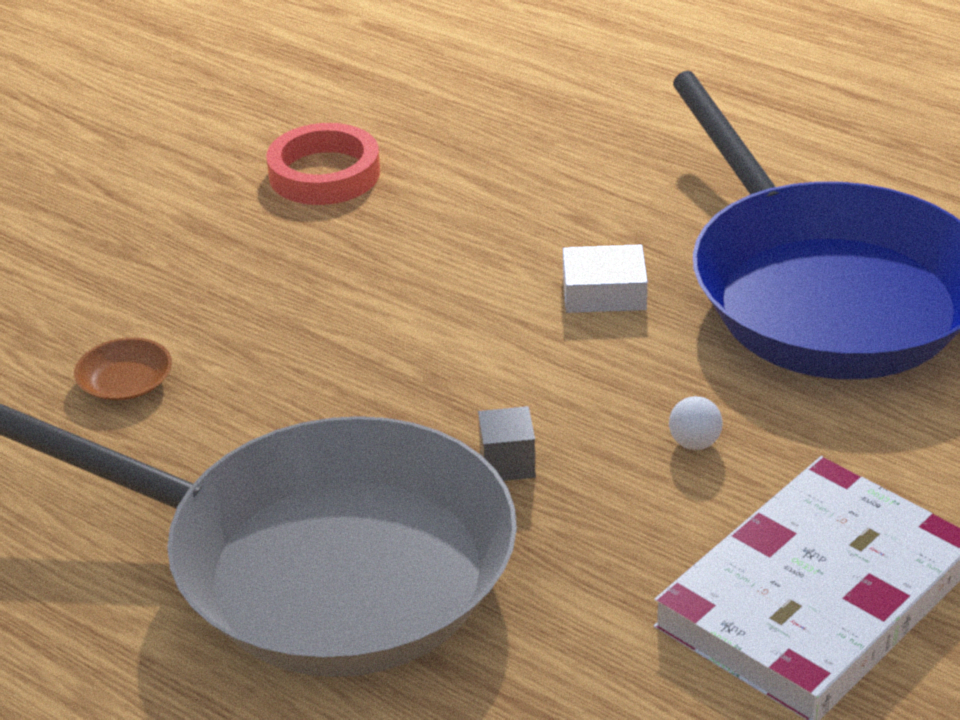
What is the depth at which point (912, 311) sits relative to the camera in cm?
155.3

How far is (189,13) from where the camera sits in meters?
2.01

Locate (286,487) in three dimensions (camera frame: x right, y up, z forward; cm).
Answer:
(-14.2, -9.4, 140.1)

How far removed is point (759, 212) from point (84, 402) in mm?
585

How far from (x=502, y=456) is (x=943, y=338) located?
1.168 feet

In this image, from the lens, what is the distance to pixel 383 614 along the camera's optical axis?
1.30m

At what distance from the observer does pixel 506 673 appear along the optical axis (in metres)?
1.26

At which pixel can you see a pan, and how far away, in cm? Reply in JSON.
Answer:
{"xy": [826, 266], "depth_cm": 160.6}

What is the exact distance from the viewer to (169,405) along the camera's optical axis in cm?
149.6

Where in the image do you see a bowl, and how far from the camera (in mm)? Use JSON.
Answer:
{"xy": [123, 368], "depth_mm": 1529}

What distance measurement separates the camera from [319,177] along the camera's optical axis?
1.71m

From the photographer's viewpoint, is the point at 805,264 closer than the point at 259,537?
No

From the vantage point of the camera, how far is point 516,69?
6.215ft

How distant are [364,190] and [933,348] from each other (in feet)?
1.77

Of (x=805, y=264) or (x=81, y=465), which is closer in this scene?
(x=81, y=465)

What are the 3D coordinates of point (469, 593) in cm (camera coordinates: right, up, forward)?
(-0.7, -16.1, 131.6)

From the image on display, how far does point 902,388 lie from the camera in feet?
4.86

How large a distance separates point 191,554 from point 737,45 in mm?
876

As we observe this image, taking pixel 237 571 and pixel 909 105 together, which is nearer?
pixel 237 571
